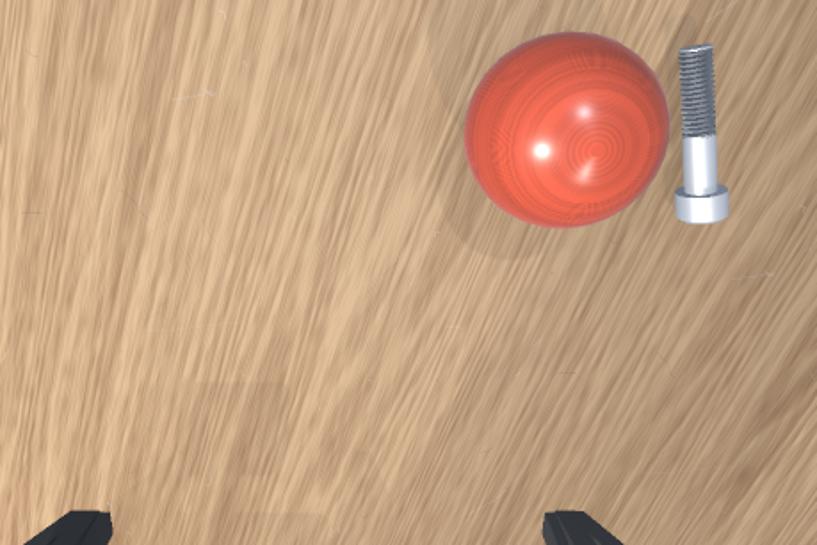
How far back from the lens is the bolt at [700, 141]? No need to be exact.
Approximately 9 in.
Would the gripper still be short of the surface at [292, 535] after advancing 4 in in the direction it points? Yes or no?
Yes
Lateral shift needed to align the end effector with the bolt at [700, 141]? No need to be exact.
Around 5 in to the right.
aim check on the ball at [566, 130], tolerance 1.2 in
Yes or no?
No
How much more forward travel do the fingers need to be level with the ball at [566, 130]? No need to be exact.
About 4 in, forward only.
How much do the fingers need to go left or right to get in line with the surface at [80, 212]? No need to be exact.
Roughly 5 in to the left.
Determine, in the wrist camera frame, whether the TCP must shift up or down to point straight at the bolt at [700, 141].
The gripper should go up.
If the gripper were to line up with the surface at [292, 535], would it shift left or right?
That's left.
